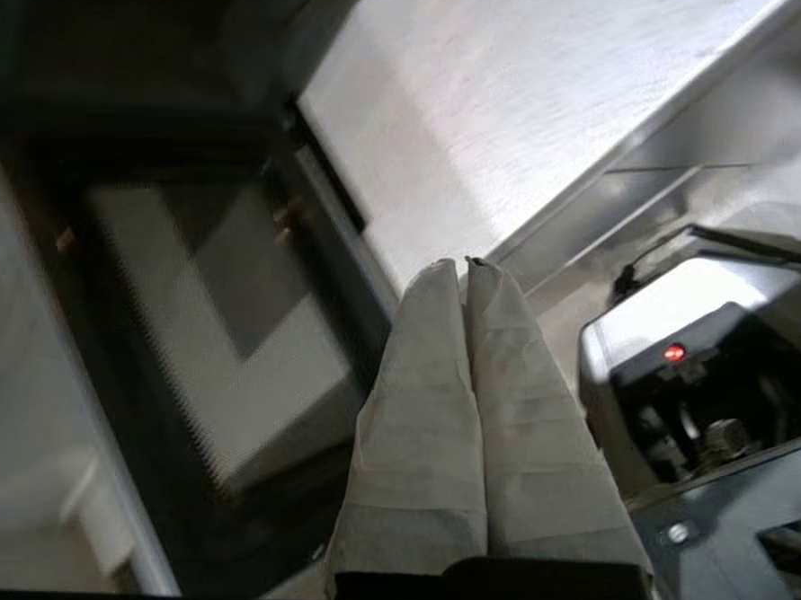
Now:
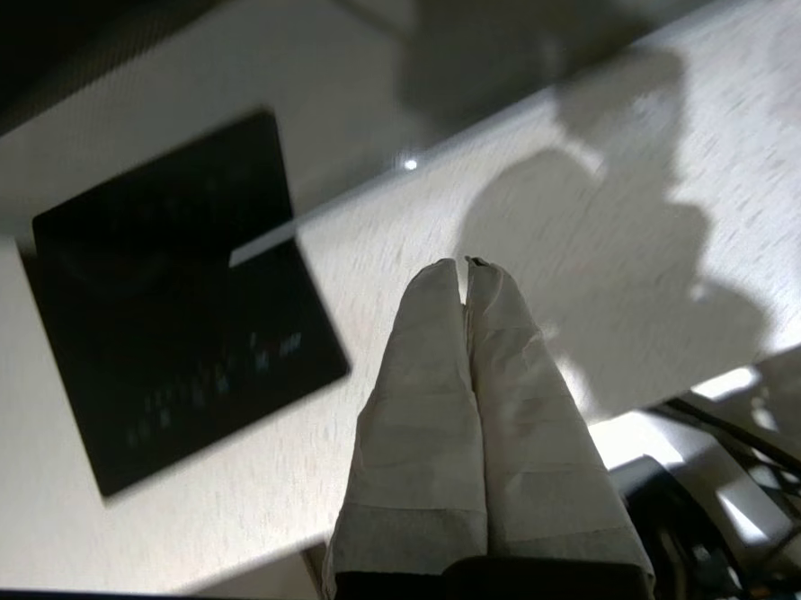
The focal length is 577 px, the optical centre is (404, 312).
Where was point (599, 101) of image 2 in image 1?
out of view
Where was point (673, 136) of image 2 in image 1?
out of view
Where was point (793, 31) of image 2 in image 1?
out of view
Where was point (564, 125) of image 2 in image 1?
out of view
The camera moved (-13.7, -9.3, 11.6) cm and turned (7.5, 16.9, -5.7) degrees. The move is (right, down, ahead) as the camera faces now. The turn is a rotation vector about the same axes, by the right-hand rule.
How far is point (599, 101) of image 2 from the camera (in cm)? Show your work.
Same point in image 1: out of view, so can't triangulate
Depth ≈ 32.9 cm
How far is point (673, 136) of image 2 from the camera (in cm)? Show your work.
Same point in image 1: out of view, so can't triangulate
Depth ≈ 31.4 cm
